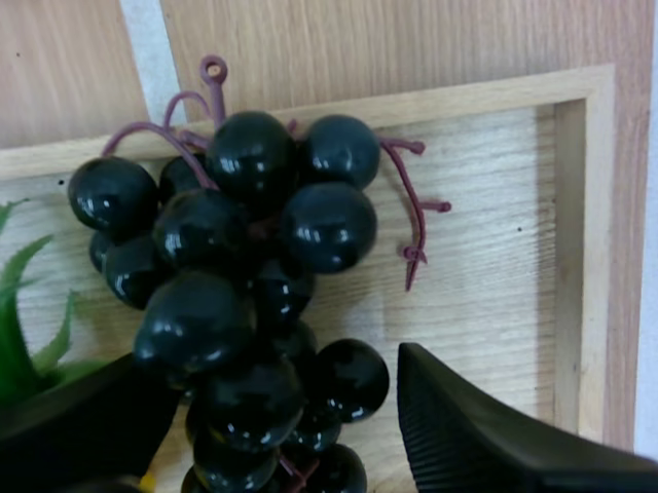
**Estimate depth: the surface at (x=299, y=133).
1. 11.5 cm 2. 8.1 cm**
1

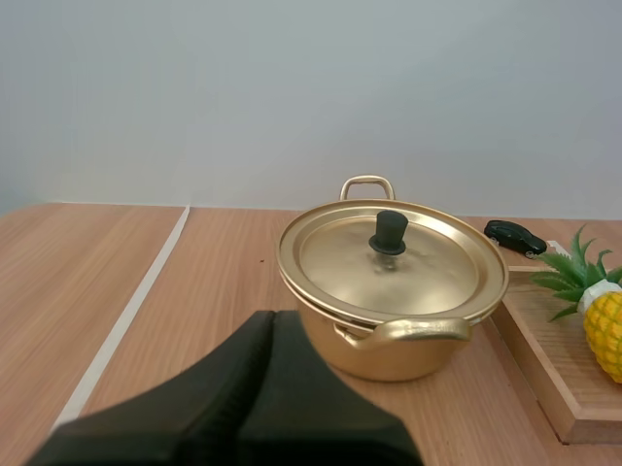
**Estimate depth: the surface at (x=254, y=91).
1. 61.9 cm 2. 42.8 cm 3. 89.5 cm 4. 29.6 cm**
2

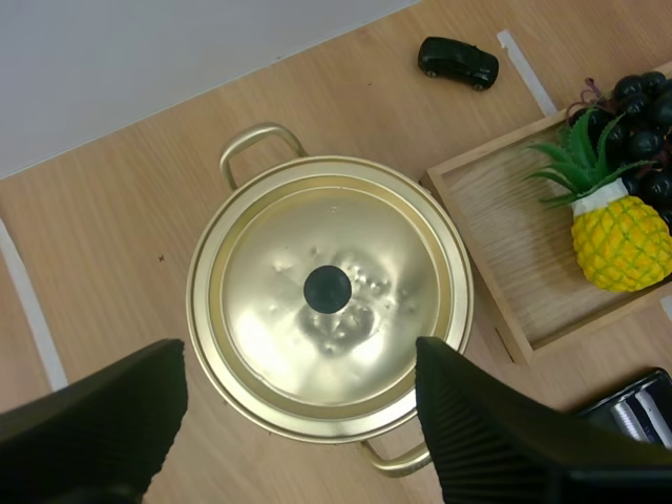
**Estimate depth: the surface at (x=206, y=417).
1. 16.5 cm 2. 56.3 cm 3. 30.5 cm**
3

